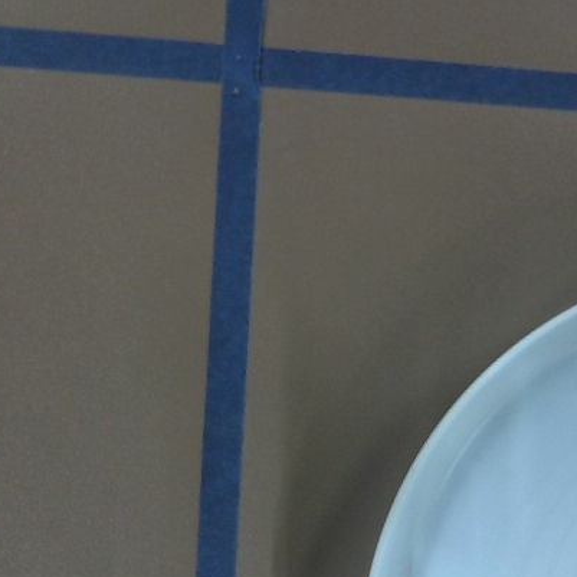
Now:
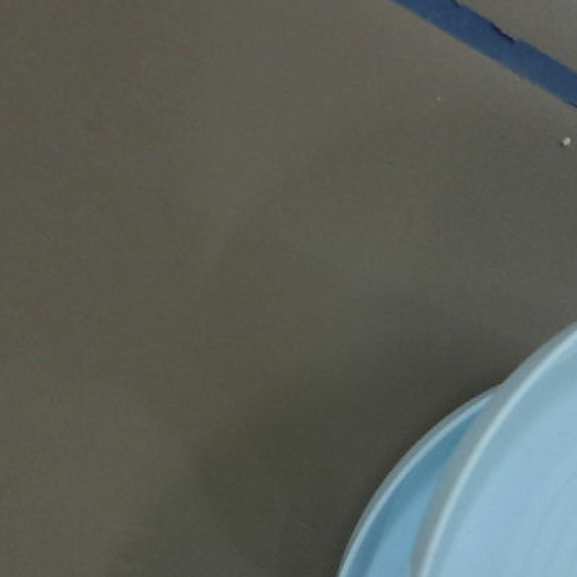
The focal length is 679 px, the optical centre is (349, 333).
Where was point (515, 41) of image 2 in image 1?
out of view
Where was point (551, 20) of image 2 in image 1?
out of view
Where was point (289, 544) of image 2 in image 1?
out of view
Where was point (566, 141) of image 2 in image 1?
out of view
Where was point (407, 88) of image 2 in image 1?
out of view
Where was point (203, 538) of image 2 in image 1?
out of view
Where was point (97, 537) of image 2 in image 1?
out of view
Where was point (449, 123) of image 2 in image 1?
out of view
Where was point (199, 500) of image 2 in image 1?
out of view
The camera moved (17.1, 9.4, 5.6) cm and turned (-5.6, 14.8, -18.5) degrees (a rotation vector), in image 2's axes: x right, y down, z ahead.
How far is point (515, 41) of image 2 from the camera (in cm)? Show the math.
Same point in image 1: out of view, so can't triangulate
Estimated depth ≈ 20.5 cm
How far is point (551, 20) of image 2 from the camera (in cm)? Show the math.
Same point in image 1: out of view, so can't triangulate
Estimated depth ≈ 20.7 cm
